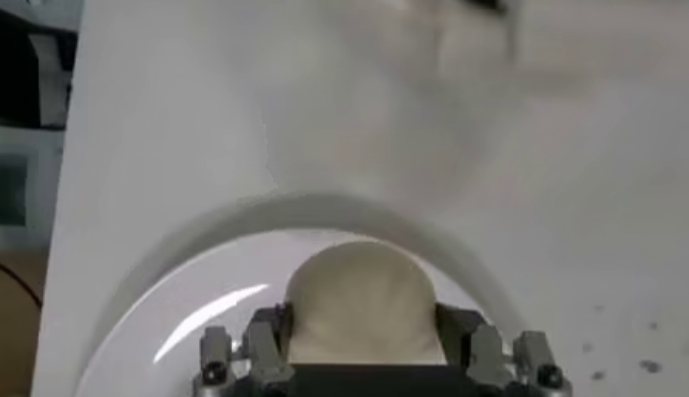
Operator: What is the distance between the camera and the surface at column 400, row 192?
Robot: Around 371 millimeters
Operator: Does the surface at column 587, row 81 sit beyond the 700 millimeters mark from the camera? (yes/no)
Robot: No
Operator: Is the distance from the camera to the surface at column 246, row 303 greater than the distance to the surface at column 669, row 23? (yes/no)
Robot: Yes
Operator: Tell me the distance from the viewpoint to the surface at column 493, row 305.
Robot: Around 371 millimeters
Operator: If I'm looking through this camera, how far away is the surface at column 99, row 281?
Robot: Around 355 millimeters
Operator: So how far away from us is the surface at column 158, row 10 in this picture?
Robot: Around 368 millimeters
